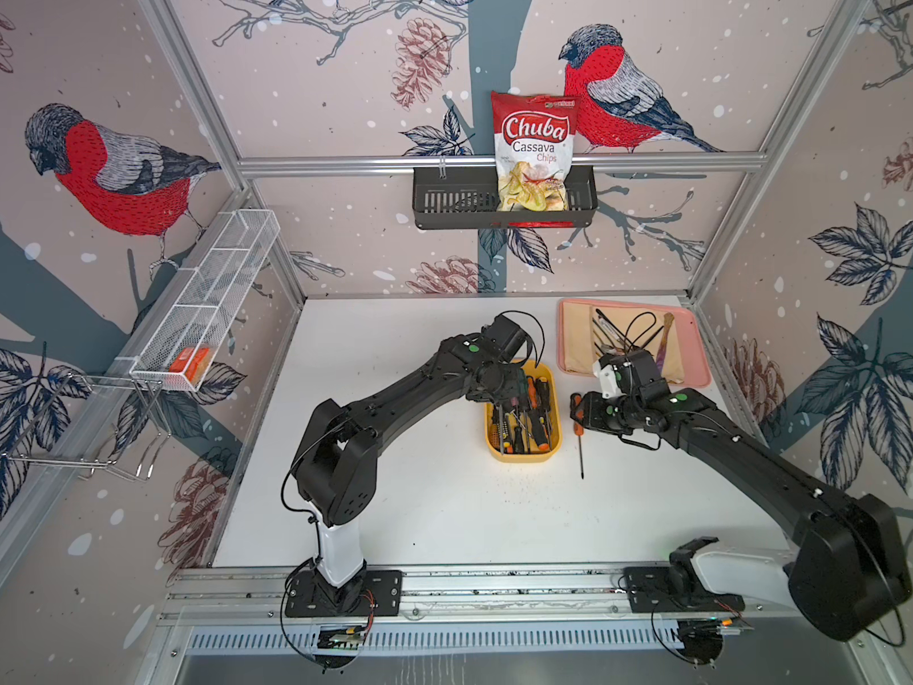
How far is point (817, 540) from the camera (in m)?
0.40
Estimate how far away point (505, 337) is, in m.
0.68
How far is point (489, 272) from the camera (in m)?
1.24
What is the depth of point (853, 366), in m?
0.76
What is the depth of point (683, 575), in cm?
65.8
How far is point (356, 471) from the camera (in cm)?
50.4
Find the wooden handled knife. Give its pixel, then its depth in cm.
(669, 317), 116.7 cm
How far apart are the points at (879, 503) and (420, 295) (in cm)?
106.6
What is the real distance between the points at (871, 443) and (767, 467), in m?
0.43
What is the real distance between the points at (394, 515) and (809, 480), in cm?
69.3
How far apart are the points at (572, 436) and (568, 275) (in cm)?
50.0
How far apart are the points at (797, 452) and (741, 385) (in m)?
0.21
